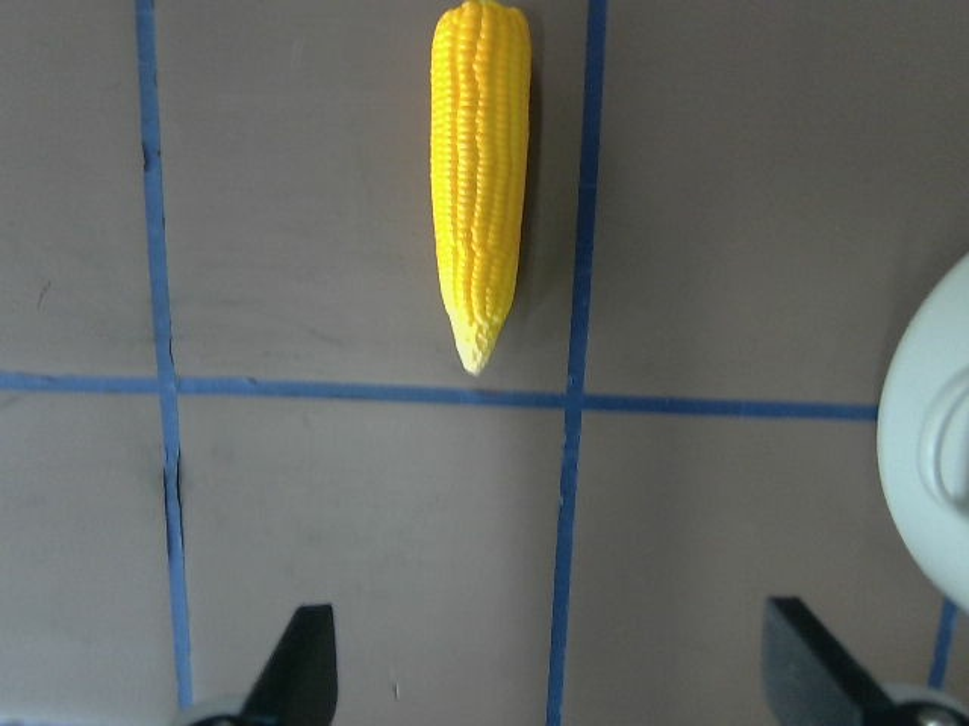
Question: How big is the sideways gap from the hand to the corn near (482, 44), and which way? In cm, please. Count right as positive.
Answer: -1.5

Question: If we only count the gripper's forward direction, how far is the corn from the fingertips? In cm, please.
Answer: 18.1

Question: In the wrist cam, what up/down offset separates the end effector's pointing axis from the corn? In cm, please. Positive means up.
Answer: +18.7

